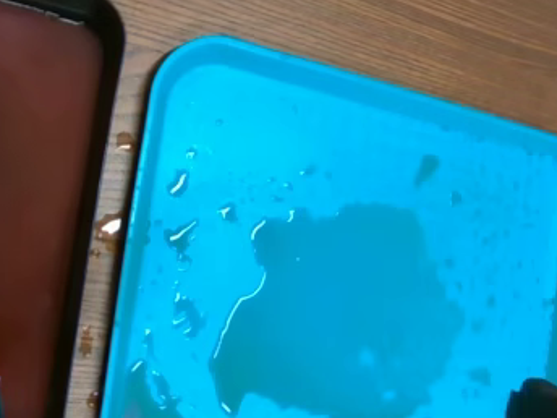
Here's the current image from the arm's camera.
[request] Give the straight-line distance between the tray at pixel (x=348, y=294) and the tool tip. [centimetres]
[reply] 31.3 centimetres
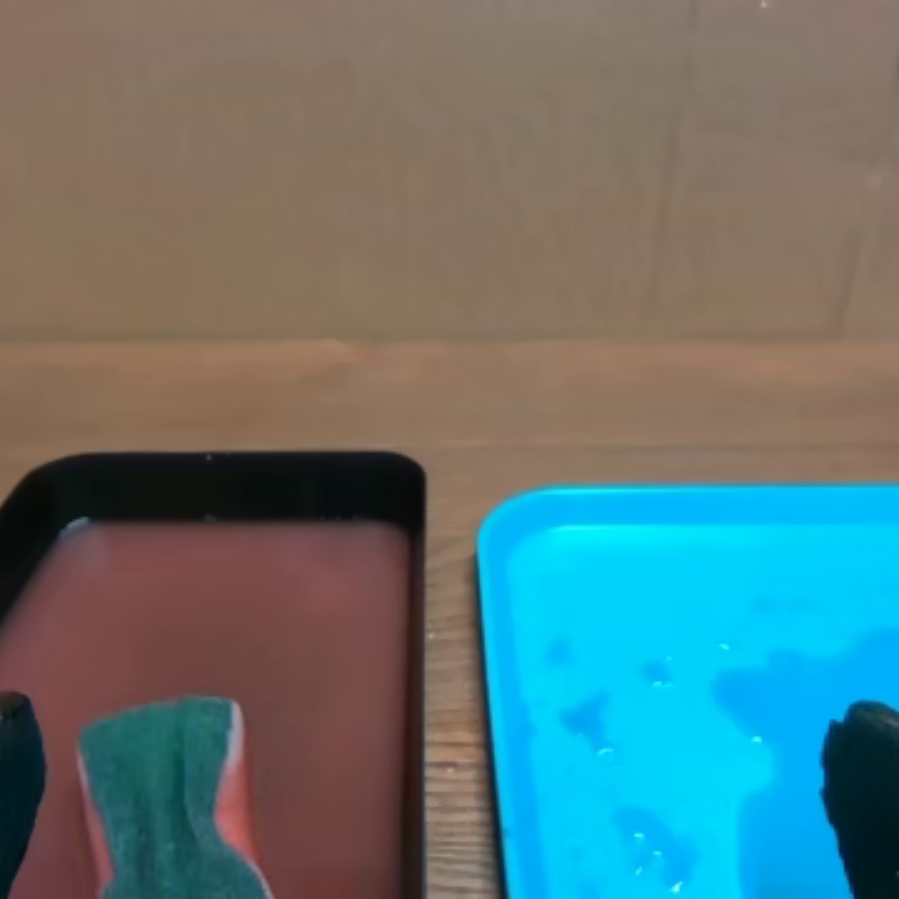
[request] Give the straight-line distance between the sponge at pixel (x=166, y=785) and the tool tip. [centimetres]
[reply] 18.8 centimetres
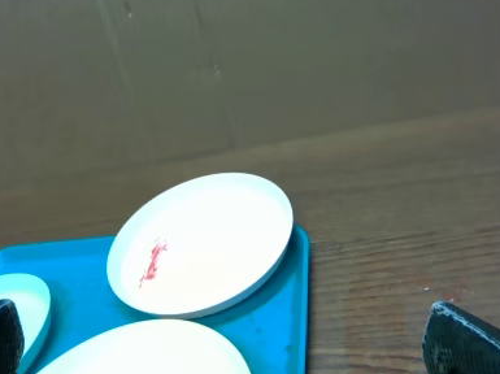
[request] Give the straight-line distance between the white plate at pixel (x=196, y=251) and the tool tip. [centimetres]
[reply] 33.0 centimetres
